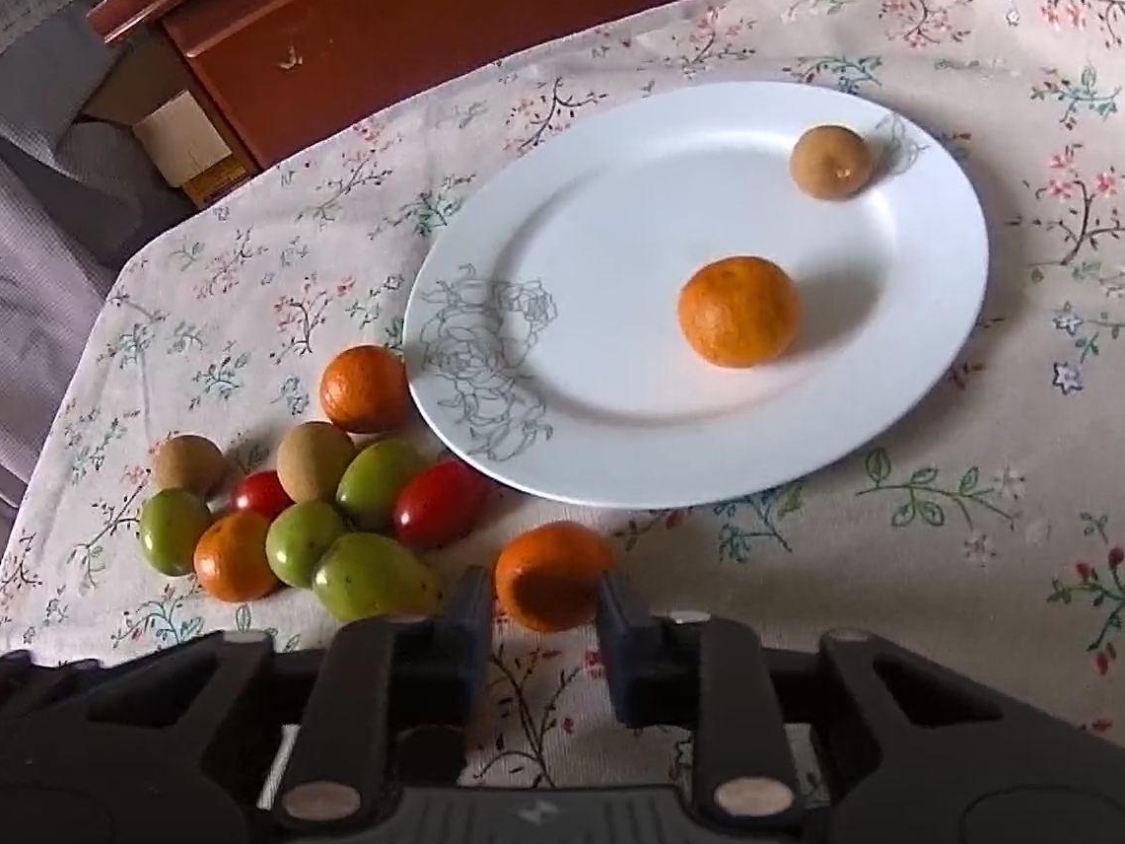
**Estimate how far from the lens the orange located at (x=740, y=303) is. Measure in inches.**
7.6 in.

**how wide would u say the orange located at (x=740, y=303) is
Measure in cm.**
3.4 cm.

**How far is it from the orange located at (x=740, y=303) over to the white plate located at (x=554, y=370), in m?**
0.072 m.

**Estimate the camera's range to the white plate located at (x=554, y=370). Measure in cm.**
24.3 cm.

